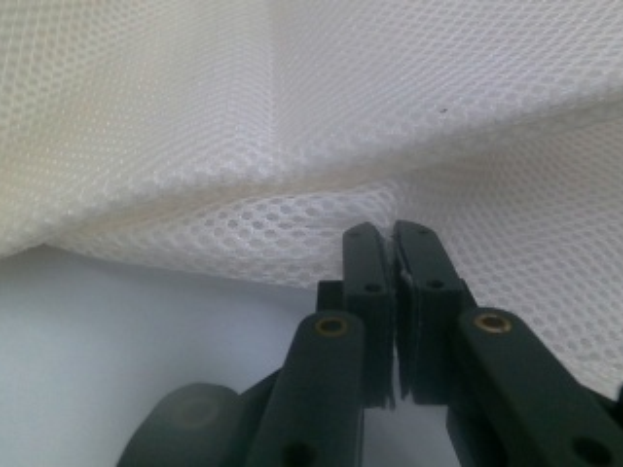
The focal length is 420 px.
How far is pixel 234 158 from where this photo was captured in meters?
0.116

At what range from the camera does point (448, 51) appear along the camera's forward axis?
0.115 metres

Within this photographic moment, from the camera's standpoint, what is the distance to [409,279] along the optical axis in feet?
0.265

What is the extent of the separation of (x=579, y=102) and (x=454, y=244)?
5.2 cm

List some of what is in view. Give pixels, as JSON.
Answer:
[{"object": "mesh", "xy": [520, 117]}]

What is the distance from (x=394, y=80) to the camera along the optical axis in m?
0.119

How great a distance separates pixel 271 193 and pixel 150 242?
0.113 ft

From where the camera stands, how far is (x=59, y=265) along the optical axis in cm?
13.0

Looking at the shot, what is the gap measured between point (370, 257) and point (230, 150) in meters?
0.054

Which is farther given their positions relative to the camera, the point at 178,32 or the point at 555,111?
the point at 178,32

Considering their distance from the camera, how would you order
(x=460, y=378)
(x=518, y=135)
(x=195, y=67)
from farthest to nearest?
(x=195, y=67), (x=518, y=135), (x=460, y=378)

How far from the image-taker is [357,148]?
0.351ft

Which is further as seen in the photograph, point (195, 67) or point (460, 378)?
point (195, 67)

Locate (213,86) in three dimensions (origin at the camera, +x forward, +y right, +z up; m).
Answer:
(0.157, -0.035, 0.053)

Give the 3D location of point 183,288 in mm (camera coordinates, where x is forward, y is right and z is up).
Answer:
(123, -36, -16)

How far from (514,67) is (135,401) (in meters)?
0.135

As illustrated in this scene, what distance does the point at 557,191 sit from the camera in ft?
0.418

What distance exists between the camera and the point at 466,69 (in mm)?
106
